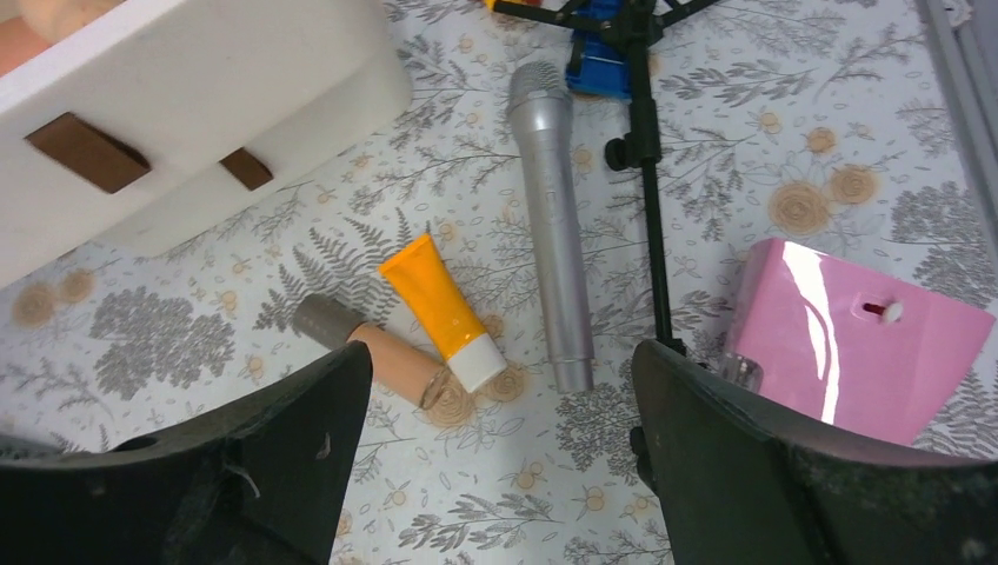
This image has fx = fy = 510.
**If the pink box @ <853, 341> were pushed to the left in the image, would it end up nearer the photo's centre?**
Yes.

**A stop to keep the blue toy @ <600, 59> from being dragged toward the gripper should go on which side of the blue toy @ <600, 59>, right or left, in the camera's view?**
Left.

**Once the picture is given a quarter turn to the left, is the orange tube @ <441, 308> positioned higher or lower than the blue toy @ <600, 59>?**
Lower.

